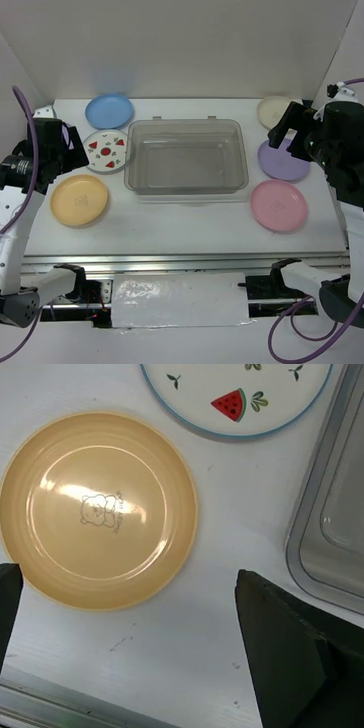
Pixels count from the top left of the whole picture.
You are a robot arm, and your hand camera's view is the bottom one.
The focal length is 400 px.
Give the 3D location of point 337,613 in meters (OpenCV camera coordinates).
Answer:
(0.166, 0.072, 0.452)

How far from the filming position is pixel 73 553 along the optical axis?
1.332 ft

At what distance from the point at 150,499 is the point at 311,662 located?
0.340m

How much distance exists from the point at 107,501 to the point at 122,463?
42mm

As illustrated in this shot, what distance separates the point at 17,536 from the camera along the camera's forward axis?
0.392 metres

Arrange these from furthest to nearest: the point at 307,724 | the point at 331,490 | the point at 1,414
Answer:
the point at 331,490
the point at 1,414
the point at 307,724

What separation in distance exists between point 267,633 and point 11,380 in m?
0.395

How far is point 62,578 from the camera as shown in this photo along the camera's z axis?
40.4 centimetres

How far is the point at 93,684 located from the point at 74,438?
0.259 m

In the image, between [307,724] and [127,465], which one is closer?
[307,724]

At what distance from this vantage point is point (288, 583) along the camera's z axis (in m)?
0.442

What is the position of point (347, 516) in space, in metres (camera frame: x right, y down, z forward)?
(0.175, -0.032, 0.445)

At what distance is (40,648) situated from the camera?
41.2cm

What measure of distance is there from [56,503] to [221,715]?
0.285 metres

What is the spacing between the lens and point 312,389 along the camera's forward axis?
43.3cm

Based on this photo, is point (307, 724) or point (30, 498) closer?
point (307, 724)

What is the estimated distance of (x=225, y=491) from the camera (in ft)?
1.402

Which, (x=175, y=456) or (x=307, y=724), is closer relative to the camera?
(x=307, y=724)

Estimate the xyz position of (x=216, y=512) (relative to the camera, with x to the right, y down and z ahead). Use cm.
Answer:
(3.5, -3.6, 42.7)

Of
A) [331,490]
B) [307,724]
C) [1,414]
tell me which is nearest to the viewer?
[307,724]

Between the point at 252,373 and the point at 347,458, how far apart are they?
0.445 feet

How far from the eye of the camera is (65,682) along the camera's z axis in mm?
418

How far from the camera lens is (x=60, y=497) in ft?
1.319
